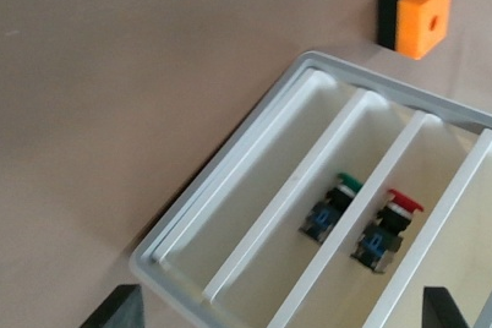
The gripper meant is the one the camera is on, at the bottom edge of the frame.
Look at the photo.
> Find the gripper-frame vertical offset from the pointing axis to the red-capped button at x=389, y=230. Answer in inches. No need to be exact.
For the arm to point straight at the red-capped button at x=389, y=230, its up/down shift in the end effector's frame is 2 in down.
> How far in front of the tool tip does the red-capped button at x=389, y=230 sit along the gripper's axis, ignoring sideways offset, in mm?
Looks like 285 mm.
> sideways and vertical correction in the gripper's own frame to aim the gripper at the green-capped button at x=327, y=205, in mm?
It's 26 mm to the right and 43 mm down in the gripper's frame.
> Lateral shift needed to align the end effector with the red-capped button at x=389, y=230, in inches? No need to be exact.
Something like 3 in to the right.
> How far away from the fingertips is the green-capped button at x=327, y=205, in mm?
Around 339 mm to the green-capped button at x=327, y=205.
